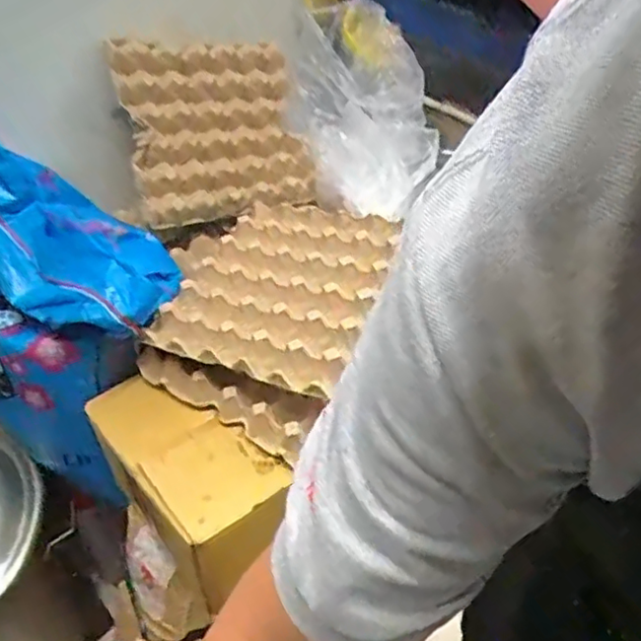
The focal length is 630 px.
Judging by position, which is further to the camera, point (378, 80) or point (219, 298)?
point (378, 80)

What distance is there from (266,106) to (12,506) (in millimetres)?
742

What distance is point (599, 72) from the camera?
0.179 metres

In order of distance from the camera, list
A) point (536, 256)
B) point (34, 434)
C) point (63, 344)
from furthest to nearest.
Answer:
point (34, 434) → point (63, 344) → point (536, 256)

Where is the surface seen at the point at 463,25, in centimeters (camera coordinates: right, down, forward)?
(21.8, -45.0, 95.9)

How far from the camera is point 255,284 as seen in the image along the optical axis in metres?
0.829

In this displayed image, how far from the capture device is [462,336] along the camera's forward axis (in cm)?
20.2

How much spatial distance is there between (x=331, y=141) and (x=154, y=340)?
38.0 cm

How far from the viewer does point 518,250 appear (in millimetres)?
188

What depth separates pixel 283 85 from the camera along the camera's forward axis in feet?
3.417

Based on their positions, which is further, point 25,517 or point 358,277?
point 25,517

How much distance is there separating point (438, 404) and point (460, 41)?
0.897 meters

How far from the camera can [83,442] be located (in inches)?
35.16

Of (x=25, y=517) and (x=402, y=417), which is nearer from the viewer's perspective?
(x=402, y=417)

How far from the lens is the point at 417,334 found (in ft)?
0.707

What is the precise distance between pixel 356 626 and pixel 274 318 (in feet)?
1.739

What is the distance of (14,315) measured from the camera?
2.722 feet

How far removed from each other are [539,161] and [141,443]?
655 mm

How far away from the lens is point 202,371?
767 mm

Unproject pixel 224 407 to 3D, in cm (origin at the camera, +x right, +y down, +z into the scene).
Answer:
(-11.5, 10.5, 75.5)

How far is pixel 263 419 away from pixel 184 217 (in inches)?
14.82

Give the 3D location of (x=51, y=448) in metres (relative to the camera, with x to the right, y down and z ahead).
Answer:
(-0.381, 0.181, 0.893)

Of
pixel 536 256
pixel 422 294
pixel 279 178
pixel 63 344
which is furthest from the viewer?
pixel 279 178
